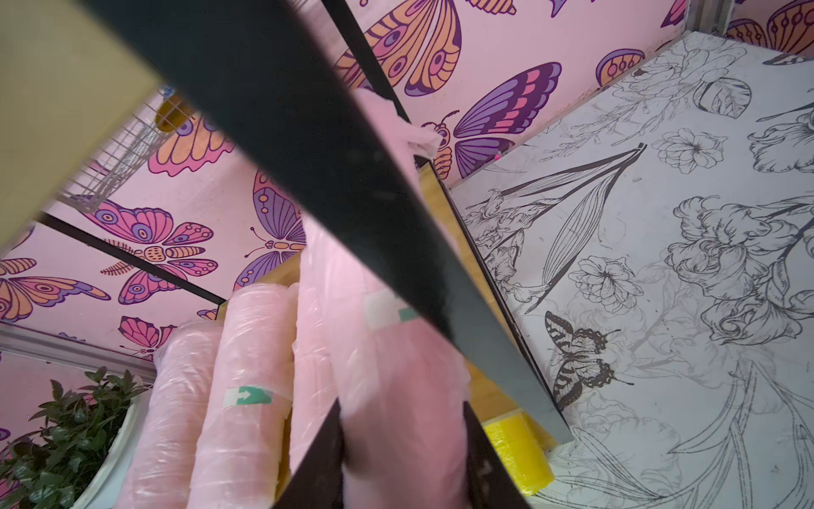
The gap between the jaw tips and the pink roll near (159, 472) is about 19.9 centimeters.
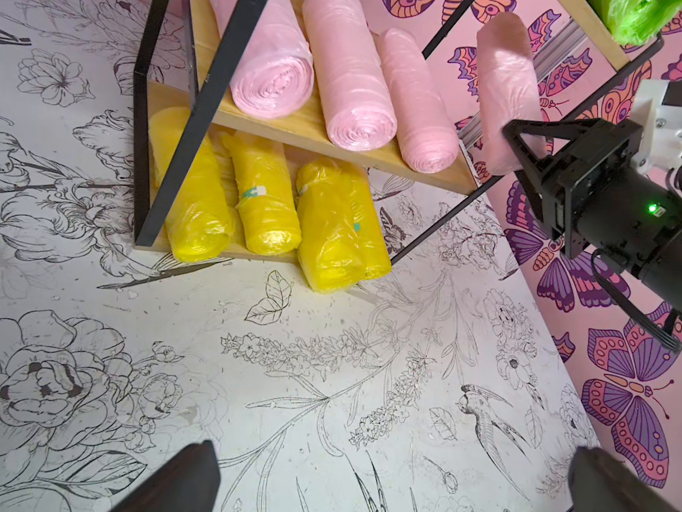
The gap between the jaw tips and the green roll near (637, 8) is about 33.9 centimeters.
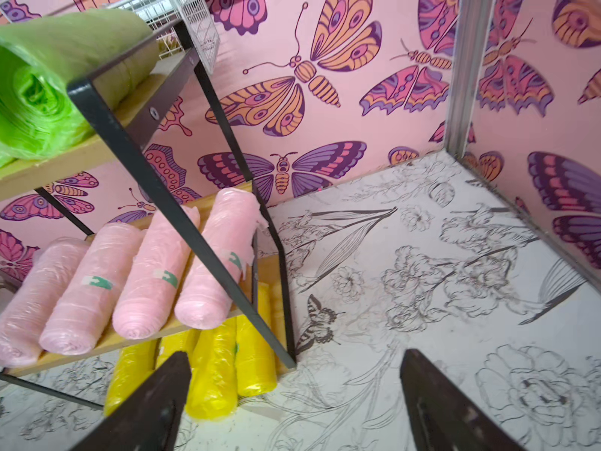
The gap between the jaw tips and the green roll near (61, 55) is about 16.3 centimeters.
